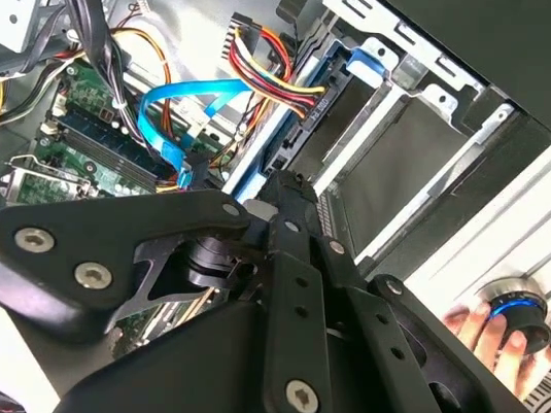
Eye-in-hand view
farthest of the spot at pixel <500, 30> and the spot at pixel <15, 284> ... the spot at pixel <500, 30>
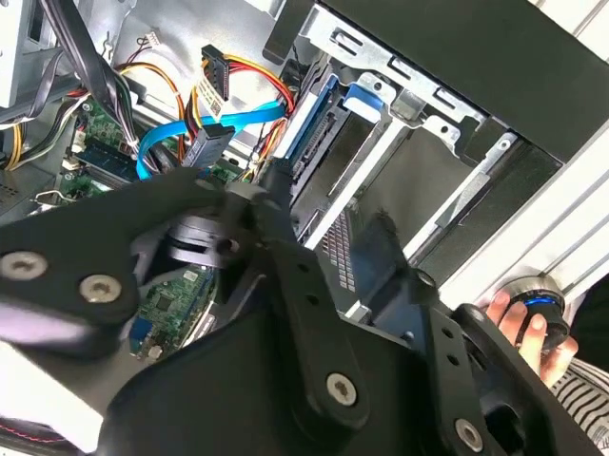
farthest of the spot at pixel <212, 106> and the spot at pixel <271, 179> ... the spot at pixel <212, 106>
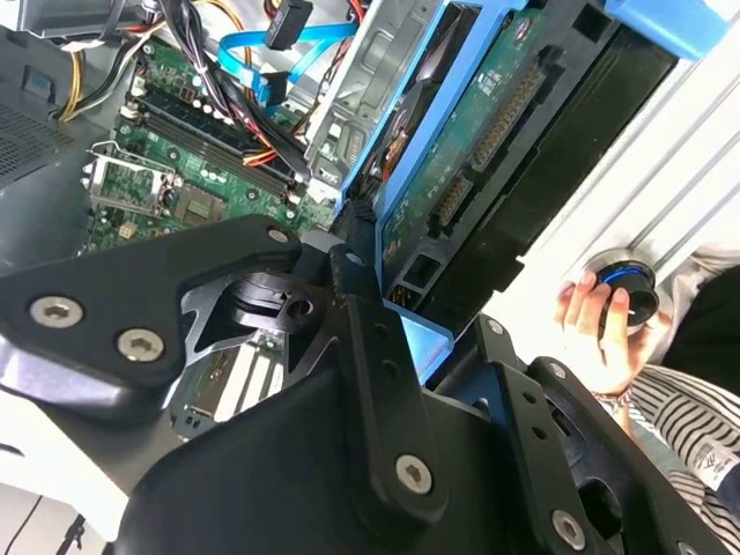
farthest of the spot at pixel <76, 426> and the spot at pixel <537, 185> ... the spot at pixel <537, 185>
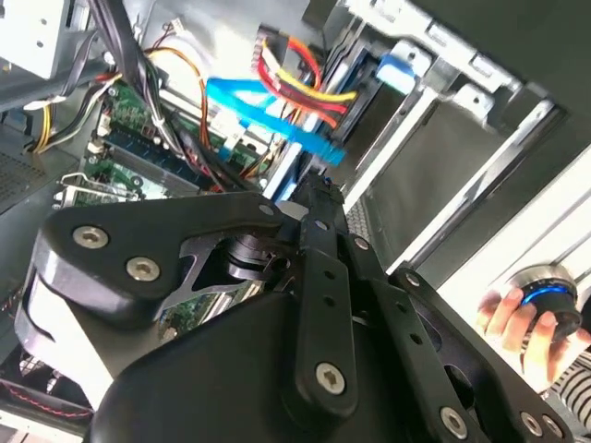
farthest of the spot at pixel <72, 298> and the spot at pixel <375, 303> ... the spot at pixel <375, 303>
